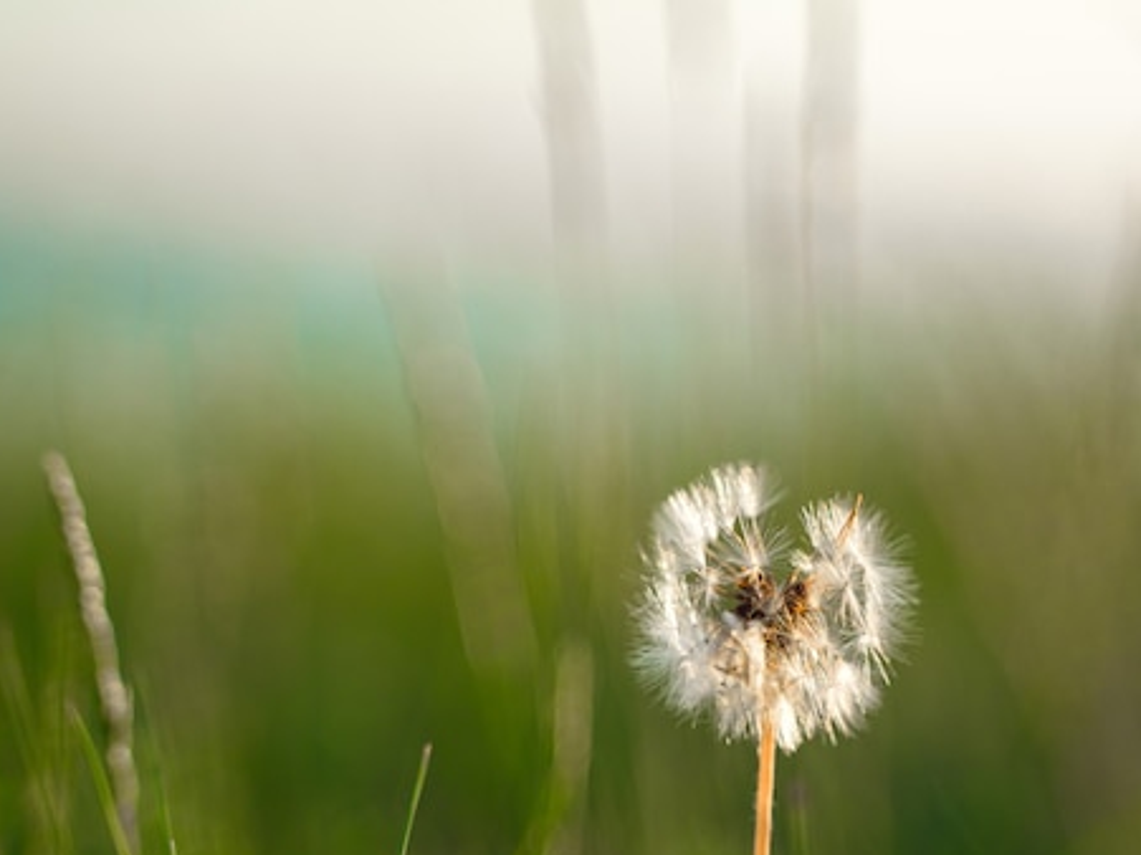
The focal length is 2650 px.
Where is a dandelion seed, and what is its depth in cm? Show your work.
Position in the image: (770, 610)
Edge pixels: (651, 542), (886, 679)
Size in the image = sqrt((886 - 651)^2 + (679 - 542)^2) = 272 px
Physical size: about 3.9 cm
Depth = focal length * physical size / size in the image = 2650 * 3.9 / 272 = 38.0 cm
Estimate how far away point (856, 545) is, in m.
0.389
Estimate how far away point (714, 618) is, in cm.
38.0
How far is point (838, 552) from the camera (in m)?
0.384
